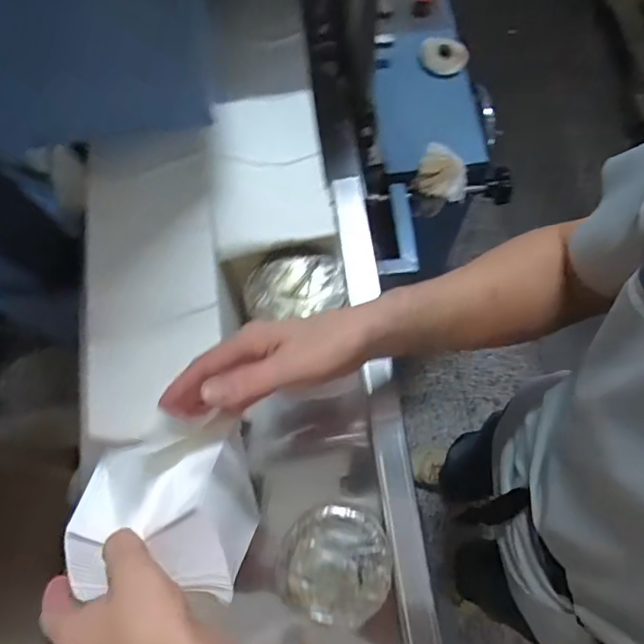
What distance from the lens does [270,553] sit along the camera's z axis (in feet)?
2.02

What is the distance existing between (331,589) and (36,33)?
49.7 cm

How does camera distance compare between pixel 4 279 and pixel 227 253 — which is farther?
pixel 4 279

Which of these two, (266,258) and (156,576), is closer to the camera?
(156,576)

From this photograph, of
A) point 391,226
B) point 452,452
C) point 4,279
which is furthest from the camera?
point 452,452

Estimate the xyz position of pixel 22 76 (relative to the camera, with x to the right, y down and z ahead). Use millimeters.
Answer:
(-251, -207, 454)

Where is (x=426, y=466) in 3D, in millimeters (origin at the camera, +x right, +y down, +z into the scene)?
(293, 405, 1402)

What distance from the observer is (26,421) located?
0.80 m

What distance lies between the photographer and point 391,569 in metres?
0.41

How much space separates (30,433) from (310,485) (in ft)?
1.70

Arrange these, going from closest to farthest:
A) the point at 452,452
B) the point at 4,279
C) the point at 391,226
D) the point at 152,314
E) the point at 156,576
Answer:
1. the point at 156,576
2. the point at 152,314
3. the point at 4,279
4. the point at 391,226
5. the point at 452,452

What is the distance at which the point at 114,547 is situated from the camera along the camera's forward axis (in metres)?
0.35

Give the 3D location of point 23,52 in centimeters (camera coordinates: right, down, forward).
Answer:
(-24.1, -21.7, 43.6)

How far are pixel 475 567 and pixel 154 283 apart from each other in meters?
0.94

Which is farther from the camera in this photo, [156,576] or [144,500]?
[144,500]

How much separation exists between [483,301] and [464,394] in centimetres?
112.5

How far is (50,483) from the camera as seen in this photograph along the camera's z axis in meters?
0.78

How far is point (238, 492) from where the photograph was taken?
1.431ft

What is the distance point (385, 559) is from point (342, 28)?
64.1 cm

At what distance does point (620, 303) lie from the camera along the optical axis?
1.118 feet

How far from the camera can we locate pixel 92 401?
0.45m

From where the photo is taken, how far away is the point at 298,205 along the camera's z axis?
0.49m

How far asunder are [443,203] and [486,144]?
25.8 centimetres
